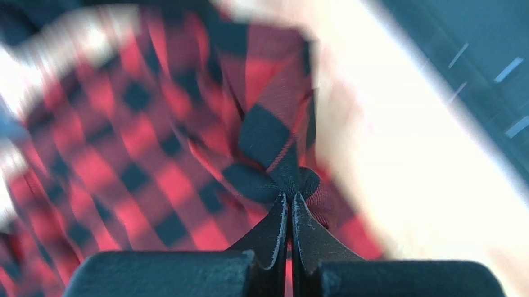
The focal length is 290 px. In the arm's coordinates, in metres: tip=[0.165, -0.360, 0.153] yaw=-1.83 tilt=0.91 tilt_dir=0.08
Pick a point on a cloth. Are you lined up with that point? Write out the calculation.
Cloth: pixel (135, 154)
Spot straight below the gripper: (347, 180)
Offset right in the picture ≈ -0.264 m
Offset up in the picture ≈ 0.021 m
Picture right, in the arm's axes = (cos(yaw), sin(yaw)) = (cos(-1.83), sin(-1.83)) = (-0.256, -0.967)
Picture up, in the arm's axes = (-sin(yaw), cos(yaw)) = (0.967, -0.256)
Move = offset right · picture right + offset up · picture up = -0.264 · (-0.256, -0.967) + 0.021 · (0.967, -0.256) = (0.088, 0.250) m
New position = tip + move = (0.165, -0.360) + (0.088, 0.250) = (0.253, -0.110) m
Length of the move = √(0.088² + 0.250²) = 0.265 m
Lined up (within 0.02 m)? 0.265 ≥ 0.02, so no
